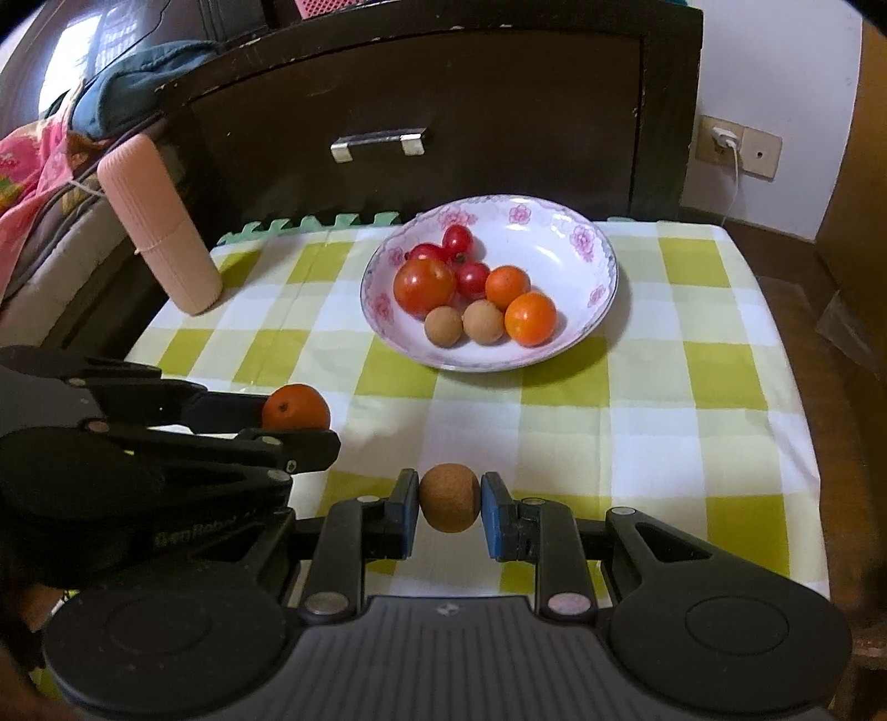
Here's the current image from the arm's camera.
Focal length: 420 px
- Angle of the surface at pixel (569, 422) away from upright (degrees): 90 deg
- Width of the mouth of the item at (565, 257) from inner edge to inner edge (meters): 0.176 m
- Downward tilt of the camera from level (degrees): 52 deg
